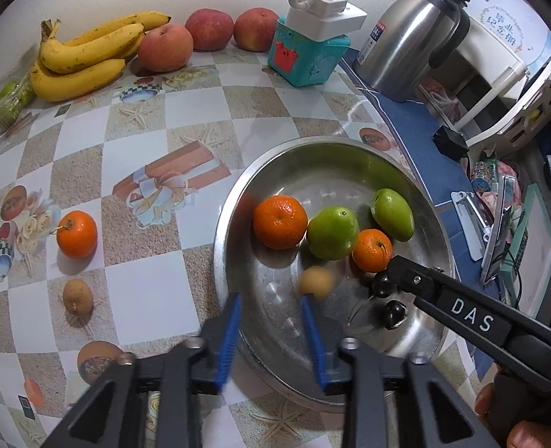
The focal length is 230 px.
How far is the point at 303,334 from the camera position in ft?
0.526

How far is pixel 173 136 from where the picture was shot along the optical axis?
0.630 feet

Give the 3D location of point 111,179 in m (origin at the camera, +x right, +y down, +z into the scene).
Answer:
(-0.141, -0.041, 0.163)

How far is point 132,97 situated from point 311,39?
20.7 cm

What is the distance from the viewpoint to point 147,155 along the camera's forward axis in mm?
179

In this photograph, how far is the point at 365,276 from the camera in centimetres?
19.2

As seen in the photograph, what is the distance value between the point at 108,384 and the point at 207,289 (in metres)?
0.113

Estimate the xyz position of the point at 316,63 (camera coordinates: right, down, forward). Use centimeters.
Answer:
(5.1, -19.6, 23.3)

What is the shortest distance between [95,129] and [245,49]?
0.244 m

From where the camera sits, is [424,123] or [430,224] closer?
[430,224]

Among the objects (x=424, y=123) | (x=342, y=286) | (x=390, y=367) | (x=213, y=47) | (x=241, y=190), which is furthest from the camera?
(x=424, y=123)

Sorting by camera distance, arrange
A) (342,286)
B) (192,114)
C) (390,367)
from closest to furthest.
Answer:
(390,367) → (342,286) → (192,114)

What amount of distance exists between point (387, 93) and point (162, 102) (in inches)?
13.96

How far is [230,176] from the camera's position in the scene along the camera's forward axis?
19.3 cm

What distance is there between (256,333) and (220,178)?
0.125 metres

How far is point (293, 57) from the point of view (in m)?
0.230

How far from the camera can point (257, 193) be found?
171 millimetres

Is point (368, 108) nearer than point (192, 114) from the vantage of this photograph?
No

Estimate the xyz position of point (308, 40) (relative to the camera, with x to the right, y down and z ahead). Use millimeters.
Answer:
(38, -205, 198)

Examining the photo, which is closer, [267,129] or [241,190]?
[241,190]

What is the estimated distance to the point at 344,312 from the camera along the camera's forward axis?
176 mm

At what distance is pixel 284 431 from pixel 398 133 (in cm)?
38.1

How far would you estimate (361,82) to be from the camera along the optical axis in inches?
12.93
